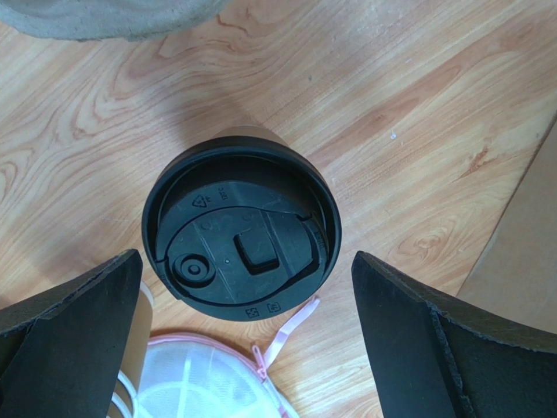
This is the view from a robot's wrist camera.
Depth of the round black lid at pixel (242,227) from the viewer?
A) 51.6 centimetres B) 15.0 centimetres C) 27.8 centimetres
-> B
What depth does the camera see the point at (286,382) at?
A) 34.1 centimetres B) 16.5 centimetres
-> A
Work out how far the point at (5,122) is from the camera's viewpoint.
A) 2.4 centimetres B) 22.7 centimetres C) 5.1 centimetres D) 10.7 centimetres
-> B
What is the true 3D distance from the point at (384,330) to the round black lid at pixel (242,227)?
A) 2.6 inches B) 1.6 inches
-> A
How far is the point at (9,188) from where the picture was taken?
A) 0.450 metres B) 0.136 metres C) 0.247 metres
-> C
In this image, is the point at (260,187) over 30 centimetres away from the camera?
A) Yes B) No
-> B
